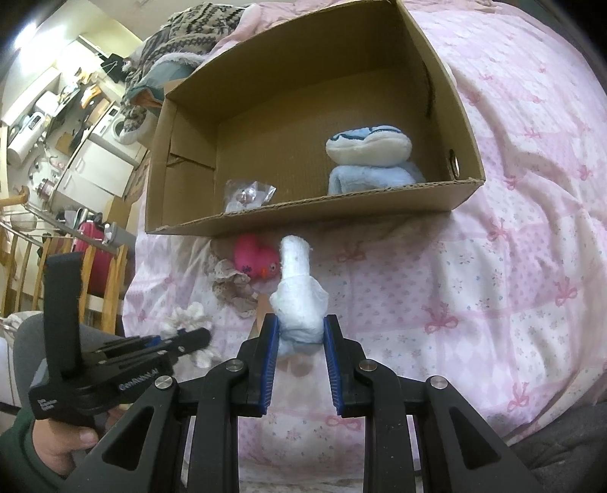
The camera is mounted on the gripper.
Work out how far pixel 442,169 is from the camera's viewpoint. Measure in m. 0.164 m.
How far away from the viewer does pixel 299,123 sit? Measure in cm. 23.3 cm.
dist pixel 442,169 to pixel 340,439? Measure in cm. 22.6 cm.
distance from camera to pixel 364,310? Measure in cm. 17.1 cm.
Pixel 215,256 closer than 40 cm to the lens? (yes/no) Yes.
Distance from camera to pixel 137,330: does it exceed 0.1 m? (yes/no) Yes.
